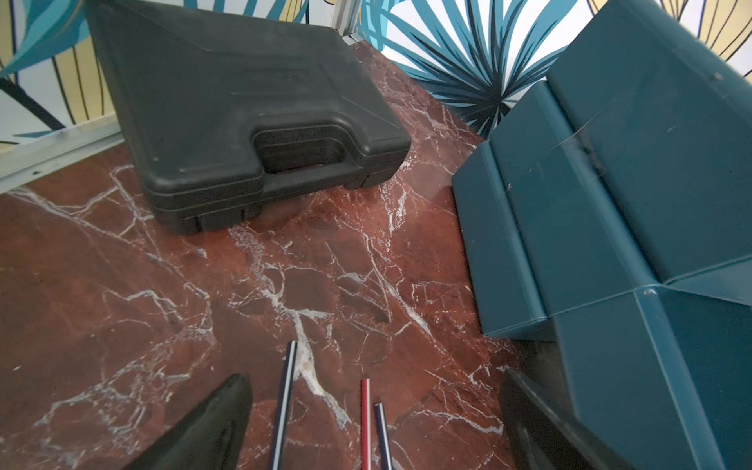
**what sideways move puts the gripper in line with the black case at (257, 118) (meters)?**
0.094 m left

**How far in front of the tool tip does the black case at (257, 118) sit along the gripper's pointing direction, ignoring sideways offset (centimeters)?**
16.2 cm

